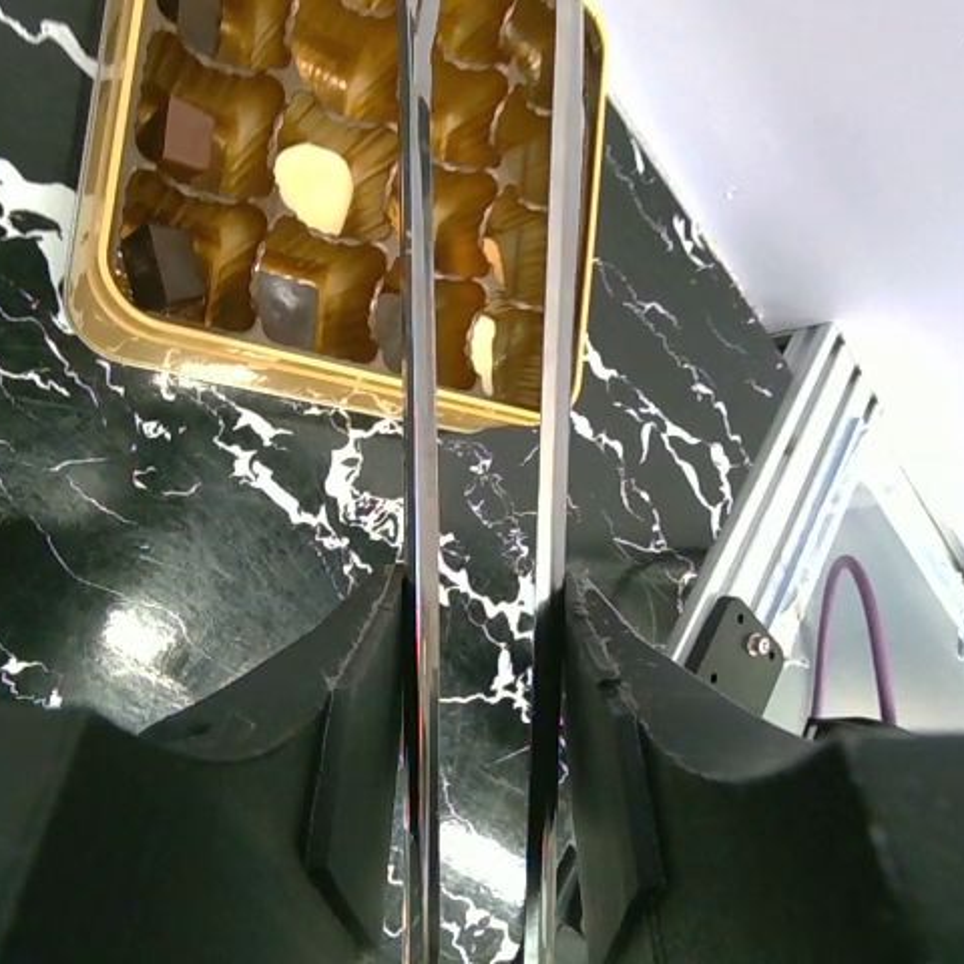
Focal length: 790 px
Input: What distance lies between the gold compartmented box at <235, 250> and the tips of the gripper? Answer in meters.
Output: It measures 0.174 m.
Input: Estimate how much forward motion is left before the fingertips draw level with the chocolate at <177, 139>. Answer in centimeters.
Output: Around 15.5 cm to go.
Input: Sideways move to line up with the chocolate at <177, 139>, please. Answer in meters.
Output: Estimate: 0.097 m to the left.
